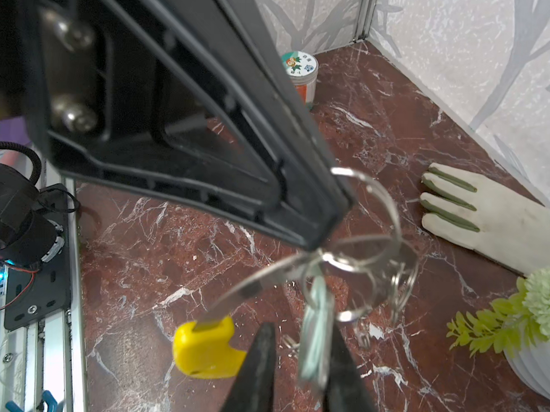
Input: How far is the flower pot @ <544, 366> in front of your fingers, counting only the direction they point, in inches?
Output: approx. 4.3 inches
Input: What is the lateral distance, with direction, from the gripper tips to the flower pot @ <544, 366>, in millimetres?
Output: 256 millimetres to the right
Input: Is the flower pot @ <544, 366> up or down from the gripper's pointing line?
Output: down
